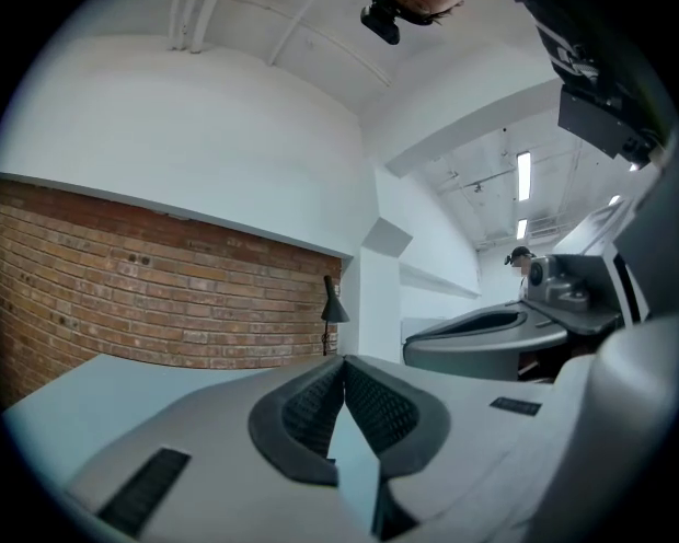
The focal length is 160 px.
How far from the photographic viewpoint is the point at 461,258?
296.6cm

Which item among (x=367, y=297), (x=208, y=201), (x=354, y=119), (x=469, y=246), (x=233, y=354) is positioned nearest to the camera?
(x=208, y=201)

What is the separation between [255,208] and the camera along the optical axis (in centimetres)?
69.9

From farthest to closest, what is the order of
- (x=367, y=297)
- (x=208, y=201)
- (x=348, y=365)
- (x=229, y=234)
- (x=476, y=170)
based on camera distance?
(x=476, y=170) → (x=367, y=297) → (x=229, y=234) → (x=208, y=201) → (x=348, y=365)

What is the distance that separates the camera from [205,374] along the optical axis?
1.698 ft

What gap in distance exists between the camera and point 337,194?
105.1 cm

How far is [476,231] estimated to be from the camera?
12.581 ft

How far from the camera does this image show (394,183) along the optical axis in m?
1.149

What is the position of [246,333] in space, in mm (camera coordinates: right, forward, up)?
(-449, 717, -302)

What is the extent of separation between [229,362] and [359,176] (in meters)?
1.414

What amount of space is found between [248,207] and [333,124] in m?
1.199

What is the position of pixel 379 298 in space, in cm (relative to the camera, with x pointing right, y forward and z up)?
(26.0, 105.0, -17.5)

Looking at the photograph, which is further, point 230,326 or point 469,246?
point 469,246

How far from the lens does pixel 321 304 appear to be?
100.3 cm

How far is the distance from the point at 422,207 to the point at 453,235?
1468 mm

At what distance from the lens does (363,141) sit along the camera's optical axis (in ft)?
4.523

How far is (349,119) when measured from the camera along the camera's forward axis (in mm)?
1367

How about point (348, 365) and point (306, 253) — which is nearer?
point (348, 365)

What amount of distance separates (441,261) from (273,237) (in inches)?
85.58

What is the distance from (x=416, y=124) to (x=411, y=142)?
0.189 meters

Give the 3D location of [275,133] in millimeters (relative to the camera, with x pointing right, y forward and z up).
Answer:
(-401, 809, 863)

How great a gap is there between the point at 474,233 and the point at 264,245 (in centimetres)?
543.7
